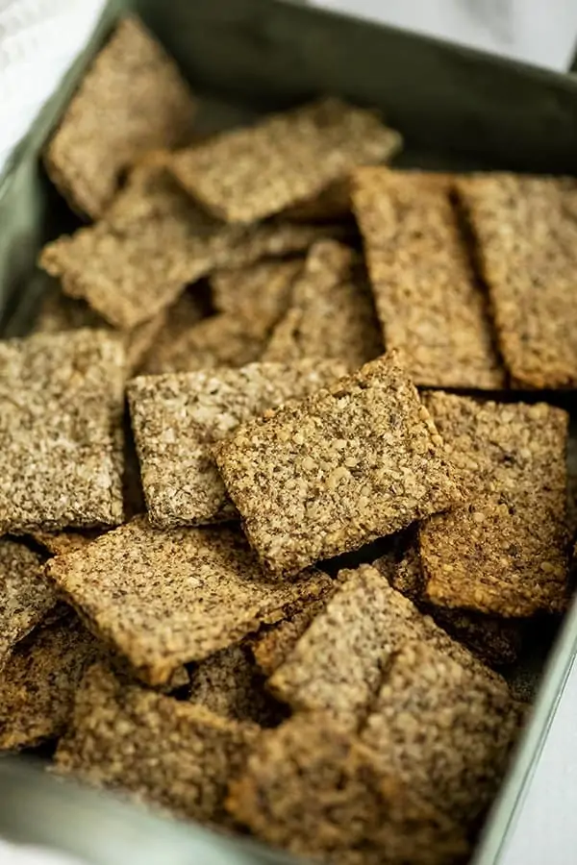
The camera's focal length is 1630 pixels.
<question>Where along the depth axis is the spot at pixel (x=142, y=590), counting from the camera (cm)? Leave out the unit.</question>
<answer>35.3</answer>
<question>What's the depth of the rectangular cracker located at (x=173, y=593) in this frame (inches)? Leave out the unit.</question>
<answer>13.9</answer>
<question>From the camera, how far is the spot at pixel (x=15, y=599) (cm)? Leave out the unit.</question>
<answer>36.7</answer>
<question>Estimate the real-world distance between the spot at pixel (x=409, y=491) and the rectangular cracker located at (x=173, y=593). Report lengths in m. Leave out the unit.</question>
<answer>0.056</answer>
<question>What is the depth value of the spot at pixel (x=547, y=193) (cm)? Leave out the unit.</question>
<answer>41.9</answer>
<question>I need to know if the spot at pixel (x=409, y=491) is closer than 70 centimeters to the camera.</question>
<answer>Yes</answer>
